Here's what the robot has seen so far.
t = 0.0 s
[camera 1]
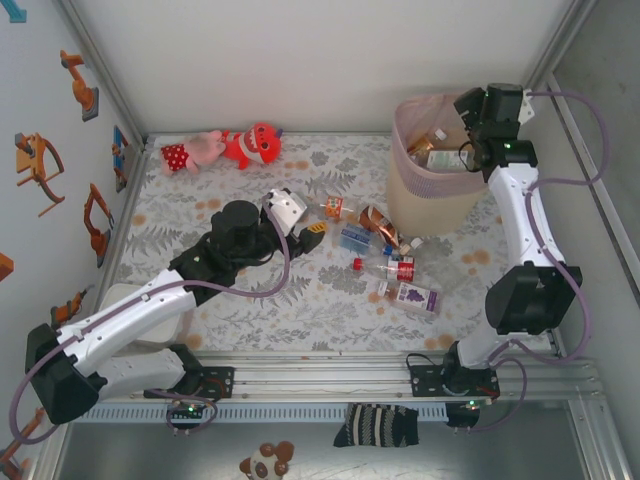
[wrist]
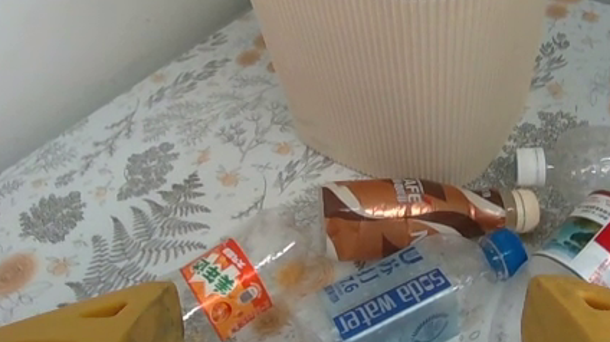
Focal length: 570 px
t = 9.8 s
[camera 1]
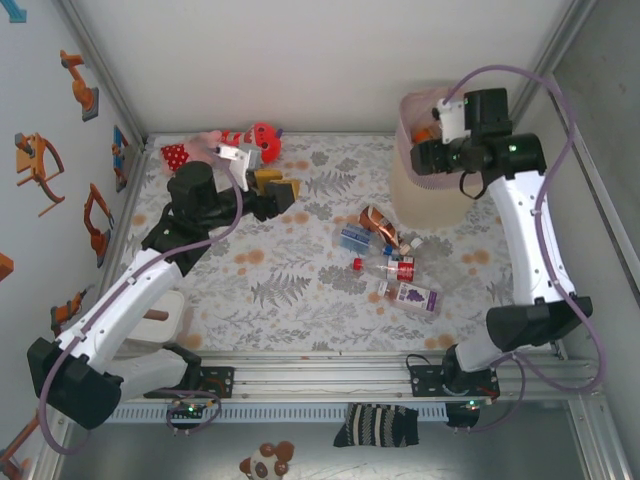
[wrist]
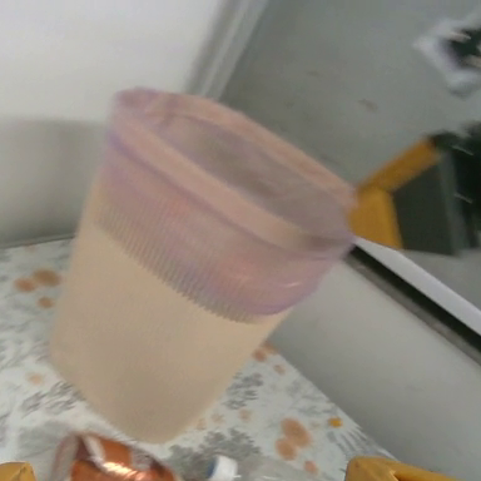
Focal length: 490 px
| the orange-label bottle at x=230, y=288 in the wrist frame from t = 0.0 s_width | 4.1 centimetres. |
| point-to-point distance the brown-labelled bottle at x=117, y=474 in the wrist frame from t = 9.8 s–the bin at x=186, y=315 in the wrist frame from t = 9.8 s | 15.2 centimetres. |
